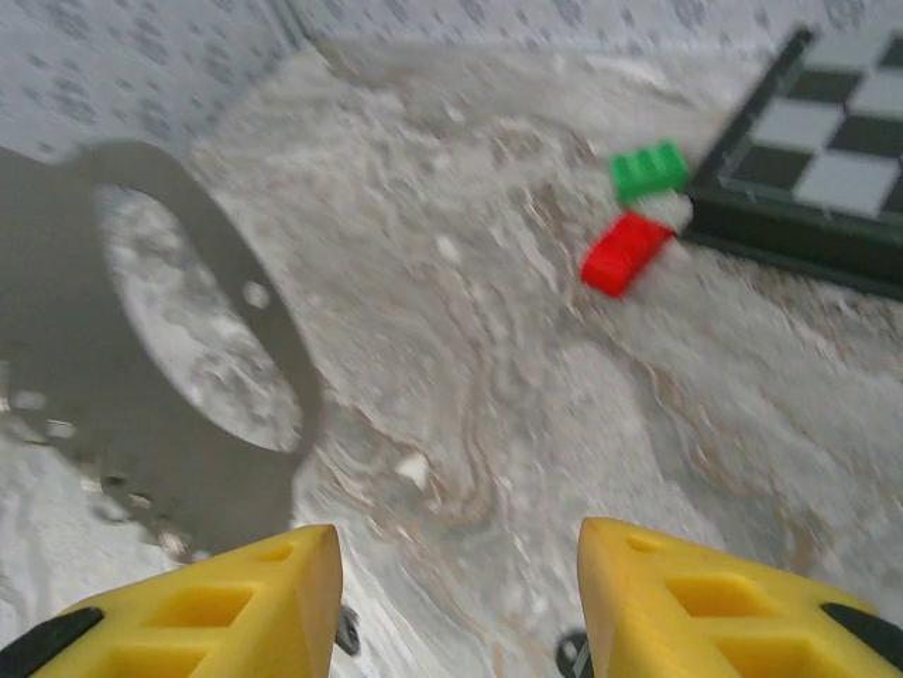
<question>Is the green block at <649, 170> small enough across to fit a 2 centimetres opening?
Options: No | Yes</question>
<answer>No</answer>
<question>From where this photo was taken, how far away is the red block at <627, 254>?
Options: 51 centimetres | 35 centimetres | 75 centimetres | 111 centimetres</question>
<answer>35 centimetres</answer>
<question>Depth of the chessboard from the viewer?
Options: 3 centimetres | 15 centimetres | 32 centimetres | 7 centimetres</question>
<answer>32 centimetres</answer>
